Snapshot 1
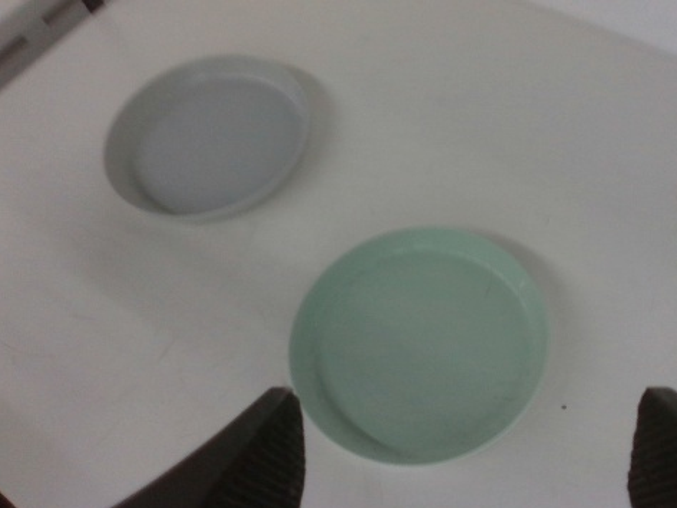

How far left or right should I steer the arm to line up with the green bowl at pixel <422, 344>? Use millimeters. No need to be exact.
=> left: 15mm
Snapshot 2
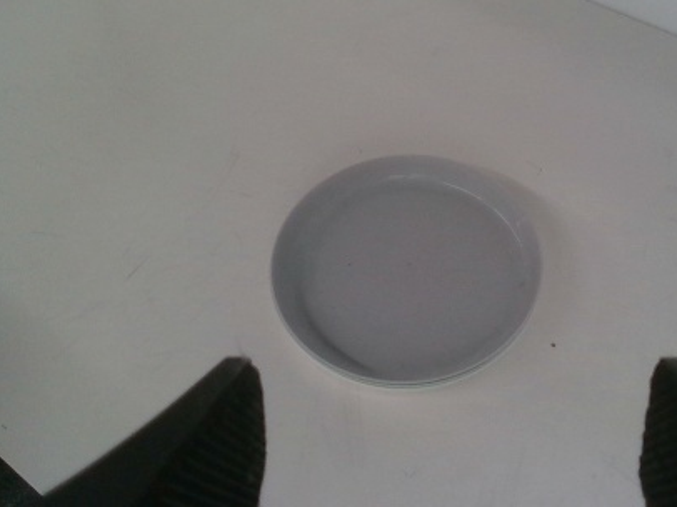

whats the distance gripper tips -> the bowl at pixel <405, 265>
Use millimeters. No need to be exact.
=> about 412mm
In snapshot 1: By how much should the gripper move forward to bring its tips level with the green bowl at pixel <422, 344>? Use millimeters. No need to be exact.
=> about 318mm
